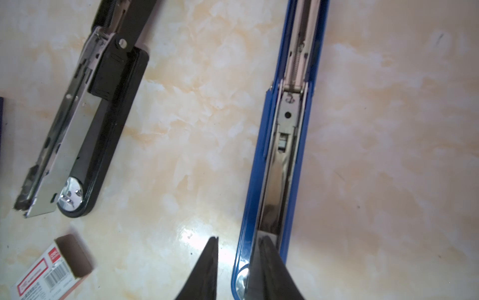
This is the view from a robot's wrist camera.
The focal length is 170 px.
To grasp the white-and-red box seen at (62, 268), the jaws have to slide left.
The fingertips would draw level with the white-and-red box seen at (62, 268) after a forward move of 2.7cm.
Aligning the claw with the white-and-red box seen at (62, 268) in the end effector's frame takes 15.2cm to the left and 6.4cm down.
